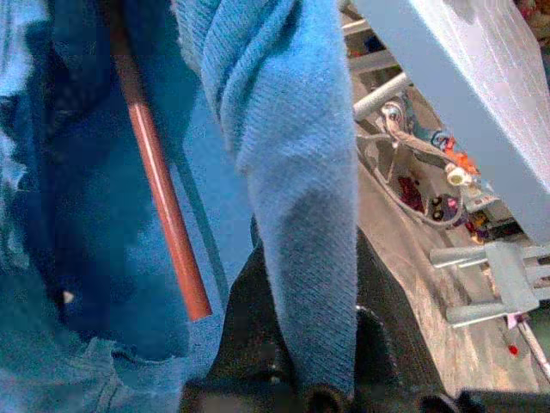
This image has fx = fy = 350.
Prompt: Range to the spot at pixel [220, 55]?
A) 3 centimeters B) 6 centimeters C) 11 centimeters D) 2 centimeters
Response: B

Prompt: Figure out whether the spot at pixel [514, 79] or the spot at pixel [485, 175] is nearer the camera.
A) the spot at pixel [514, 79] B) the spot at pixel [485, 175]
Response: B

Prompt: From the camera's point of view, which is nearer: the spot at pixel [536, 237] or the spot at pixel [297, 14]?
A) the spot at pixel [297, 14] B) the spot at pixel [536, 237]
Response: A

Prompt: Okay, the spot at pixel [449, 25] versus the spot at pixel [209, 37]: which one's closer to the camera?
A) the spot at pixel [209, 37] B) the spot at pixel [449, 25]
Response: A

